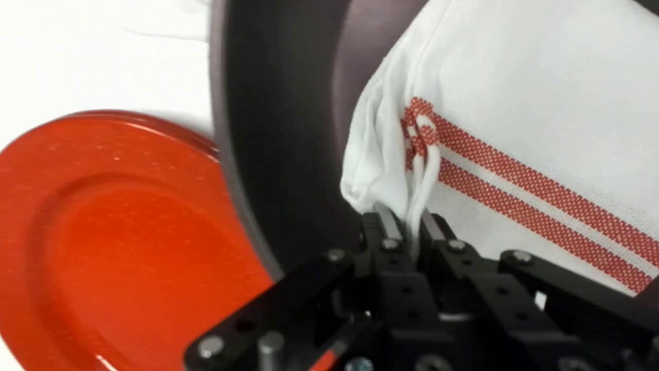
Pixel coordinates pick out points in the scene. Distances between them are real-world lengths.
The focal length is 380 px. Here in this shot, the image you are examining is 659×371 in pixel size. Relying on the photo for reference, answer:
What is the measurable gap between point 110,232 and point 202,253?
0.227 feet

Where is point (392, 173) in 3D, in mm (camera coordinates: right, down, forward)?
(26, -6, 157)

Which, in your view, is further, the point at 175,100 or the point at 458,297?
the point at 175,100

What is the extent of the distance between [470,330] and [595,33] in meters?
0.14

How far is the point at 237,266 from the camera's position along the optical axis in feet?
0.79

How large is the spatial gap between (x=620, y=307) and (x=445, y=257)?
0.05m

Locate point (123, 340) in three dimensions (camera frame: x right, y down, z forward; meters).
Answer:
(-0.157, 0.117, 0.288)

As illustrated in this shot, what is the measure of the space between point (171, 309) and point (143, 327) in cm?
3.3

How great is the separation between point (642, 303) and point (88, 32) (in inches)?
11.54

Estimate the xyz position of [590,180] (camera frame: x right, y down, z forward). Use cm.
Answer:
(11.9, -0.3, 17.3)

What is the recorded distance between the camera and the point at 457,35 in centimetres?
16.6

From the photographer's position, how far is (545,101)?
0.560ft

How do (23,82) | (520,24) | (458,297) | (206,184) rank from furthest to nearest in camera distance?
1. (23,82)
2. (206,184)
3. (520,24)
4. (458,297)

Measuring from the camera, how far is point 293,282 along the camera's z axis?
10.6cm

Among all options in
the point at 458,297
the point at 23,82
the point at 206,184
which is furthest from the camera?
the point at 23,82

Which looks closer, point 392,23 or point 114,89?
point 392,23

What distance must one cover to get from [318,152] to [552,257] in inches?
4.99

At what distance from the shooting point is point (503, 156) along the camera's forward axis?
0.18 metres

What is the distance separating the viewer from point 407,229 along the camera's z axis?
0.498 feet

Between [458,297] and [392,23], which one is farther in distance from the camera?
[392,23]

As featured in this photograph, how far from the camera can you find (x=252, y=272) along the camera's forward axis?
239 mm

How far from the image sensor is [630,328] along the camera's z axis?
9.6 cm

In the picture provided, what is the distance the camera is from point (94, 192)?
0.814ft
